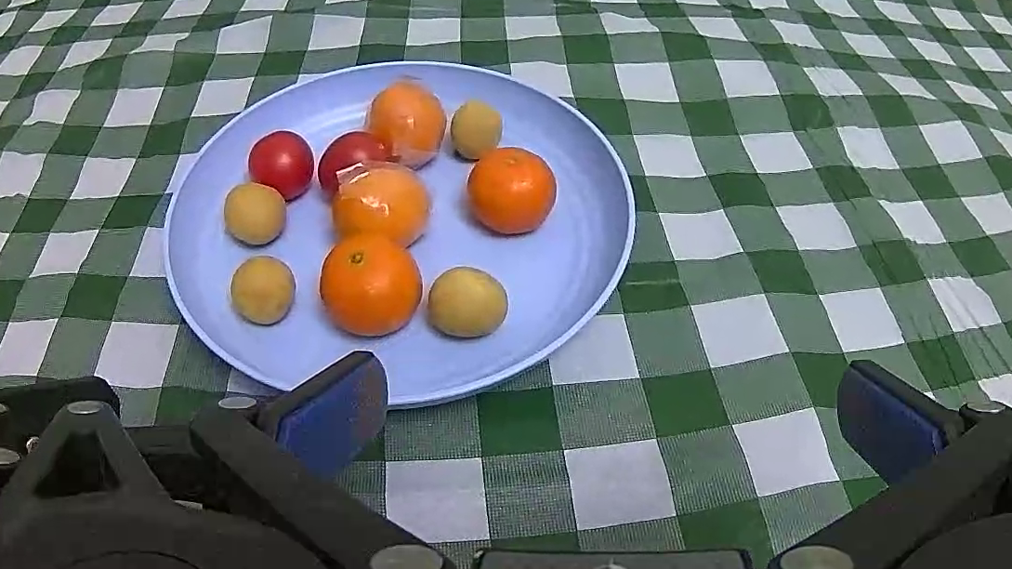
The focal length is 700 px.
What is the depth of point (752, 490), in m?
0.219
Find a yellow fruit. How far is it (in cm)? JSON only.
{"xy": [466, 298], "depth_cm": 24.4}
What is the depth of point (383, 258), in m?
0.238
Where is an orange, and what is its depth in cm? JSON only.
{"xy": [368, 278], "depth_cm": 23.4}
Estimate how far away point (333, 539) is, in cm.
5.8
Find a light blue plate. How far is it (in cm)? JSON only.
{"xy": [559, 270], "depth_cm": 28.1}
